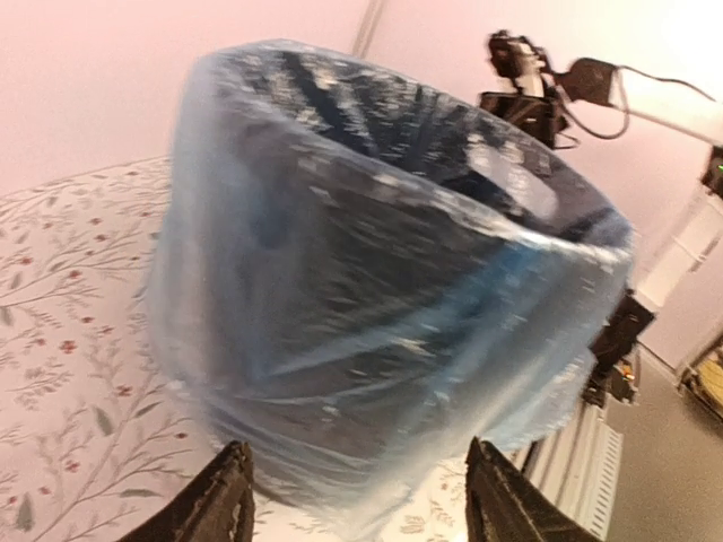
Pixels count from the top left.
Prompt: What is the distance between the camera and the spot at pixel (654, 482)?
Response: 37.9 centimetres

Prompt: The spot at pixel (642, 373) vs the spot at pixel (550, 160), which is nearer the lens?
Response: the spot at pixel (550, 160)

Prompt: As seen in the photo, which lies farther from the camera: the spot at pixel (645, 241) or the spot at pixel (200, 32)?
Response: the spot at pixel (645, 241)

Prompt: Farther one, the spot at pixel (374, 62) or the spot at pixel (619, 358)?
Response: the spot at pixel (374, 62)

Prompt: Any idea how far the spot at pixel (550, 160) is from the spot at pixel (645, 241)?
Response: 57.2 centimetres

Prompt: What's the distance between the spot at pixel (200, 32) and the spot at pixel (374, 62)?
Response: 44.6 centimetres

